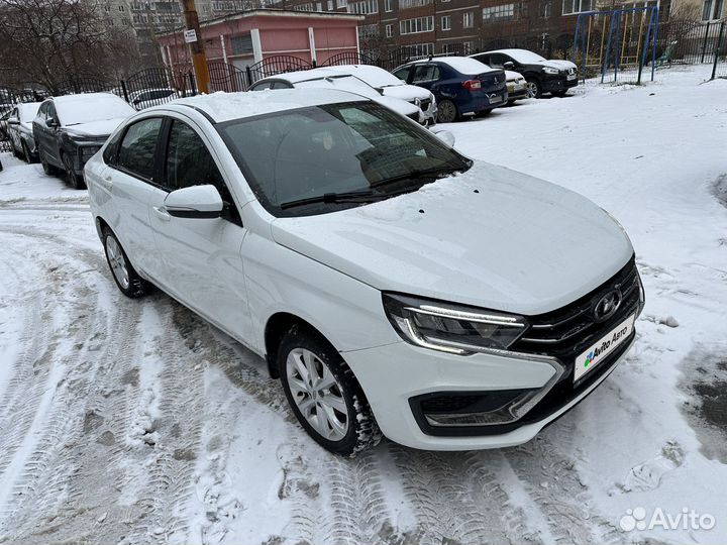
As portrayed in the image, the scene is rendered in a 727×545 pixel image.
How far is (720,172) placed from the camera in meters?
6.48

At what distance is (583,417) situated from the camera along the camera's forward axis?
9.42ft

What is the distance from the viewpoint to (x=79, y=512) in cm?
262

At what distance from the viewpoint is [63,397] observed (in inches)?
141

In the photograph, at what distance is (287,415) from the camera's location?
3.14 metres

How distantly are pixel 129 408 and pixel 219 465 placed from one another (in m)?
0.94

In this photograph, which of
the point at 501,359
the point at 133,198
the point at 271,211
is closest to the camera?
the point at 501,359

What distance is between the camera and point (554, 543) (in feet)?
7.24

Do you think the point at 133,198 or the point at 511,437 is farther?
the point at 133,198

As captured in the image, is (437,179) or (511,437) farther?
(437,179)

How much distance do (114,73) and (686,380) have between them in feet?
125

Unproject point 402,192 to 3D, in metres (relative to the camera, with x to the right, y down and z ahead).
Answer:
(0.22, -0.45, 3.03)

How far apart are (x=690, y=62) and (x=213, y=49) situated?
2579 cm

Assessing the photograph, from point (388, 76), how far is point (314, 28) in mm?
21704

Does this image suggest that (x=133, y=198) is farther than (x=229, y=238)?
Yes

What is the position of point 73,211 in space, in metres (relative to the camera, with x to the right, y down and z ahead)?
(-4.77, -1.00, 8.80)

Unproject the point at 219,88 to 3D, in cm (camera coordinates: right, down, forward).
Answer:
(-640, -820, 2381)

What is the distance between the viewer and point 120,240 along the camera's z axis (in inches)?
184

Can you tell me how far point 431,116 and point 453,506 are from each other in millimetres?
10367

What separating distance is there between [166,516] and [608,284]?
2.34m

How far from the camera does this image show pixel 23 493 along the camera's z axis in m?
2.79

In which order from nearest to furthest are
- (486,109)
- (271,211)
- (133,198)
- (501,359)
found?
(501,359), (271,211), (133,198), (486,109)

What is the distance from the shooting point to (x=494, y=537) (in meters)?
2.27
